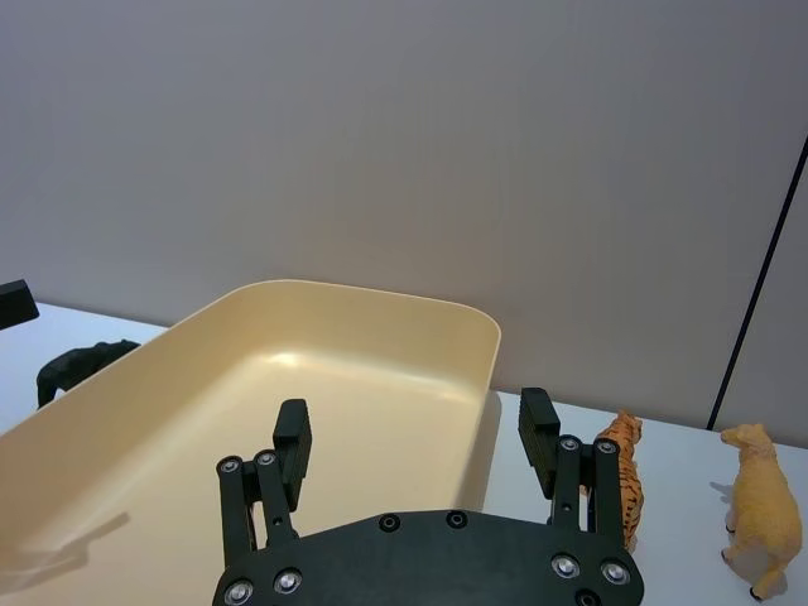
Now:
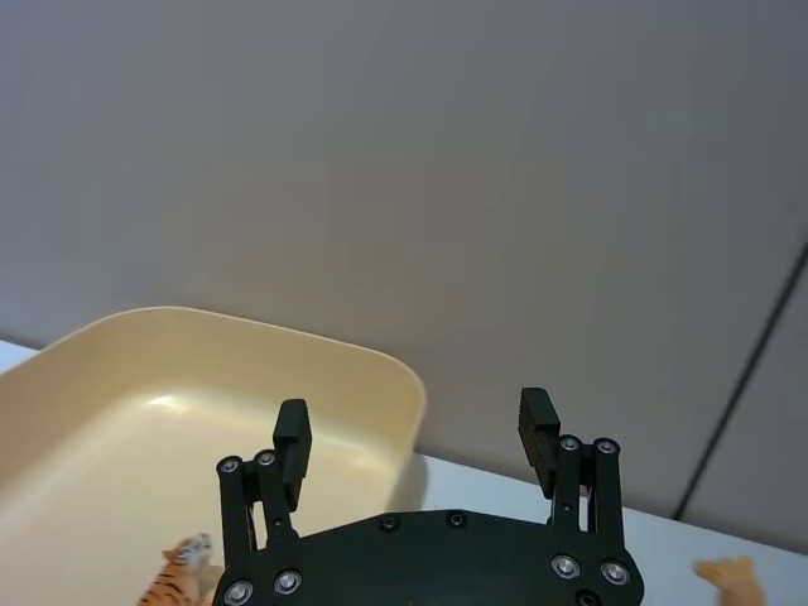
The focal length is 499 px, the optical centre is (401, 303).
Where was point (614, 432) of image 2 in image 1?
[653, 358]
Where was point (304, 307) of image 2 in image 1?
[399, 272]
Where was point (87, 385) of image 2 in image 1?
[232, 339]
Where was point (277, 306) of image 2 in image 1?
[375, 273]
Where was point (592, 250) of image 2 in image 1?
[629, 207]
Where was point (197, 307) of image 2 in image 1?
[308, 280]
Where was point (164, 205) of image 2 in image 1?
[289, 197]
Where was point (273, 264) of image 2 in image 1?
[374, 238]
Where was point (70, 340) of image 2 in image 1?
[222, 301]
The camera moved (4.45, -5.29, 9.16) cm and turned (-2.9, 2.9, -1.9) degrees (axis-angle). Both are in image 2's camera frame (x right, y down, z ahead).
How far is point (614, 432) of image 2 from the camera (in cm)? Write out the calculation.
Same point in image 1: (653, 358)
Lens distortion: small
With the camera's turn undone = (653, 358) rotated by (2.9, -2.9, 1.9) degrees = (620, 339)
Disparity in y = 339 - 432 = -93 px
Pixels from centre = 339 - 303 = 36 px
Depth = (focal length * move down - pixels from centre * move ahead) / disparity = (499 * (-5.29) - 36 * 9.16) / (-93) = (-2639.71 - 329.76) / (-93) = -2969.47 / (-93) = 31.9 cm
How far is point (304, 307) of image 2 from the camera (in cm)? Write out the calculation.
Same point in image 1: (399, 272)
Lens distortion: small
With the camera's turn undone = (399, 272) rotated by (2.9, -2.9, 1.9) degrees = (375, 246)
Disparity in x = 375 - 304 = 71 px
Pixels from centre = 375 - 401 = -26 px
Depth = (focal length * move right - pixels from centre * move ahead) / disparity = (499 * 4.45 - (-26) * 9.16) / 71 = (2220.55 - (-238.16)) / 71 = 2458.71 / 71 = 34.6 cm
